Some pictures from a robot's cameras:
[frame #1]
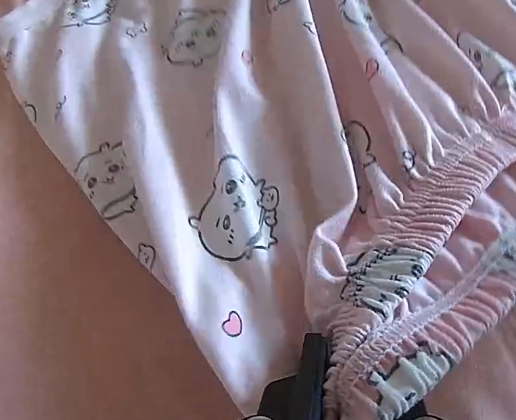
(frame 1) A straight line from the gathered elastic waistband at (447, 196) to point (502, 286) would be 3.4 centimetres long.
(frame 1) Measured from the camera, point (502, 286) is 10.9 centimetres away.
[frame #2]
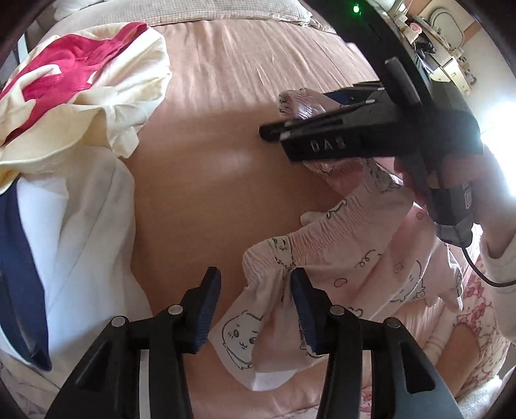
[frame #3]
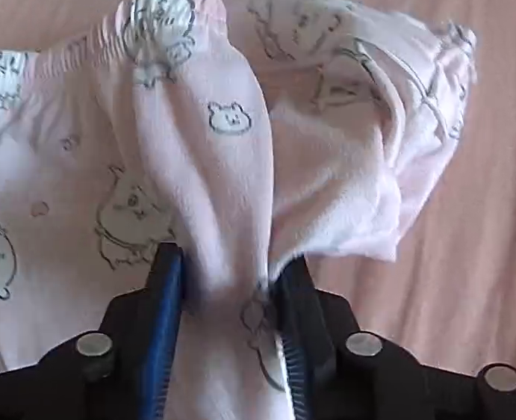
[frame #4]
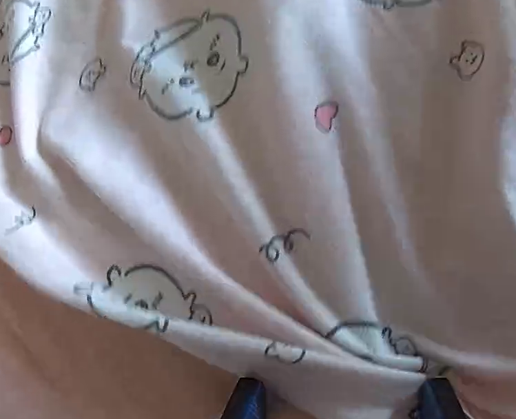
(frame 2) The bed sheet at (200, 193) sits 12.9 centimetres from the camera.
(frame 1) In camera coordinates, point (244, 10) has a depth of 17.4 centimetres.
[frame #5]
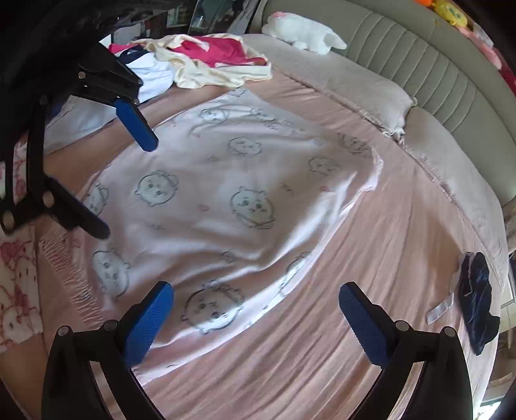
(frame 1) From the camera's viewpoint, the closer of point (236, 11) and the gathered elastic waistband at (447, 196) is the gathered elastic waistband at (447, 196).
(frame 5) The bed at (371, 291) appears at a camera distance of 17.2 centimetres.
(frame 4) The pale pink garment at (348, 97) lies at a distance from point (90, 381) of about 12.5 centimetres.
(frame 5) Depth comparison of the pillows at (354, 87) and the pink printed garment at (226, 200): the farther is the pillows.
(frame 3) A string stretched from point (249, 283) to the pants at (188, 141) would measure 4.0 centimetres.
